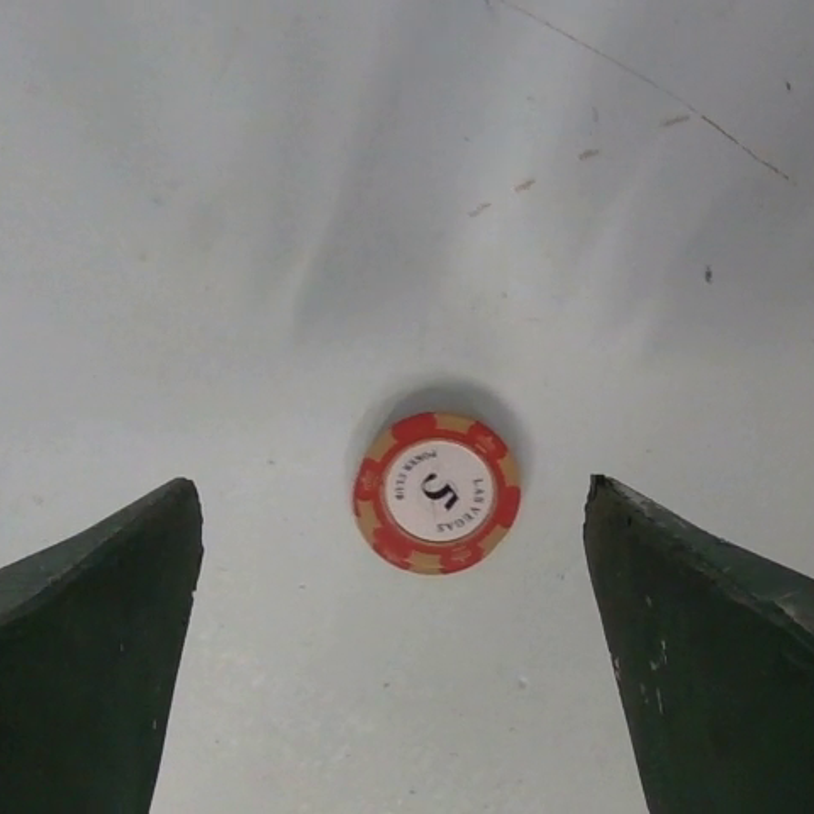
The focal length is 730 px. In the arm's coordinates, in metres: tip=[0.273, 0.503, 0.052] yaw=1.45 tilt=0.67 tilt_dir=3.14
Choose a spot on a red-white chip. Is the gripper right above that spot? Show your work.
Red-white chip: pixel (438, 492)
Going straight down, the gripper lands at: (403, 454)
Offset right in the picture ≈ 0.008 m
Offset up in the picture ≈ -0.010 m
Picture right, in the arm's axes = (cos(yaw), sin(yaw)) = (cos(1.45), sin(1.45)) = (0.121, 0.993)
Picture up, in the arm's axes = (-sin(yaw), cos(yaw)) = (-0.993, 0.121)
Move = offset right * picture right + offset up * picture up = 0.008 * (0.121, 0.993) + (-0.010) * (-0.993, 0.121) = (0.011, 0.007) m
New position = tip + move = (0.273, 0.503) + (0.011, 0.007) = (0.284, 0.510) m
Length of the move = sqrt(0.011^2 + 0.007^2) = 0.013 m
Lined up (within 0.02 m)? 0.013 < 0.02, so yes
